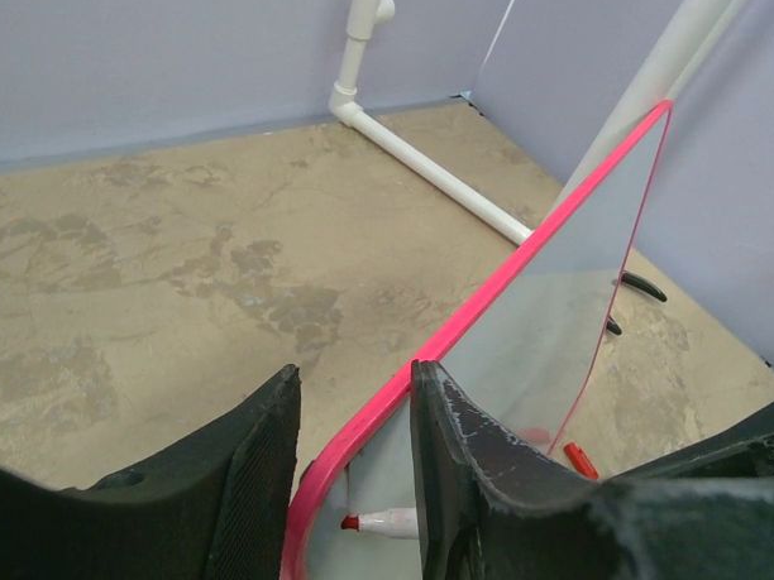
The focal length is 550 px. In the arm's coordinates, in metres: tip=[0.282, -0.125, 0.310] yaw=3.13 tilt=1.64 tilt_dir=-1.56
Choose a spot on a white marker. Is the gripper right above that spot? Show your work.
White marker: at (393, 523)
Spot straight below the gripper: below the picture
Gap right in the picture ≈ 0.024 m
Gap up in the picture ≈ -0.021 m (measured parallel to the ground, though from here the point appears above the landing spot)
Picture right, in the arm's axes = (cos(yaw), sin(yaw)) = (cos(3.13), sin(3.13)) = (-1.000, 0.012)
Picture up, in the arm's axes = (-sin(yaw), cos(yaw)) = (-0.012, -1.000)
Move = gap right * picture right + gap up * picture up = 0.024 * (-1.000, 0.012) + (-0.021) * (-0.012, -1.000) = (-0.024, 0.021) m
New position = tip + move = (0.282, -0.125) + (-0.024, 0.021) = (0.258, -0.104) m
Distance to move = sqrt((-0.024)^2 + 0.021^2) = 0.032 m
Lined up (within 0.02 m)? 0.032 >= 0.02, so no
